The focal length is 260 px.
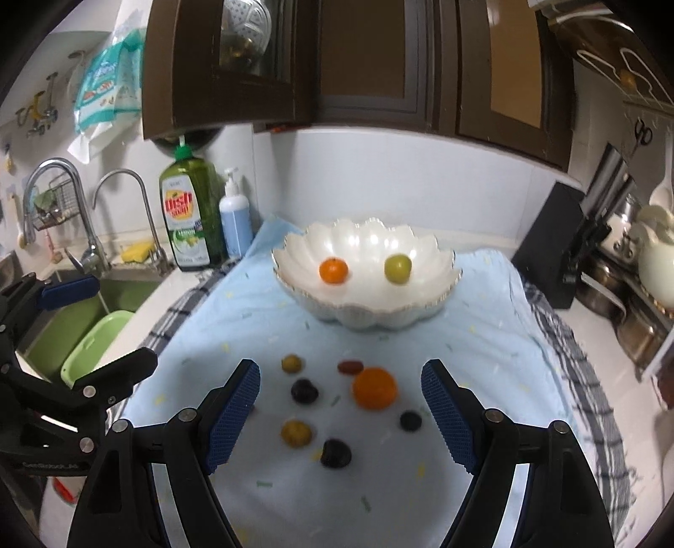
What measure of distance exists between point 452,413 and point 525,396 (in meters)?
0.256

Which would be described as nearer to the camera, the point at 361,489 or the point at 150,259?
the point at 361,489

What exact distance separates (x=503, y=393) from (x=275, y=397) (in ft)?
0.858

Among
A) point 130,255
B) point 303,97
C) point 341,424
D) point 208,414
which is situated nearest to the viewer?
point 208,414

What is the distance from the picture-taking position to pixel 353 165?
0.450 m

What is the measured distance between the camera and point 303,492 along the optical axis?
0.171 meters

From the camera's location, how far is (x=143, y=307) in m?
0.369

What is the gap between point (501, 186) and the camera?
1.444 ft

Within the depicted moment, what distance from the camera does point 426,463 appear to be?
0.628 ft

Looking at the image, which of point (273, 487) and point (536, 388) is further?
point (536, 388)

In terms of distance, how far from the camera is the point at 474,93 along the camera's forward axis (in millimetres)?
382

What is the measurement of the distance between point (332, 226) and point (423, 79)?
1.403 feet

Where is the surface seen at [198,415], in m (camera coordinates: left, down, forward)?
(0.048, 0.043, 0.071)

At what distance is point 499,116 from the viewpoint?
403 millimetres

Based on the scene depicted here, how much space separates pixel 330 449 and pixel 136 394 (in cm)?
23.9

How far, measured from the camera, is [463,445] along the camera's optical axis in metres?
0.068

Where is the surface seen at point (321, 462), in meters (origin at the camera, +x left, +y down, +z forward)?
(0.016, 0.151, 0.191)

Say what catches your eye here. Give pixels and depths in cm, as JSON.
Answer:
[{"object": "green fruit", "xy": [397, 270], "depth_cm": 40.2}, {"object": "white scalloped bowl", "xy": [433, 257], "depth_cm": 42.1}, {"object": "red date-like fruit", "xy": [350, 367], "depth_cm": 28.0}]
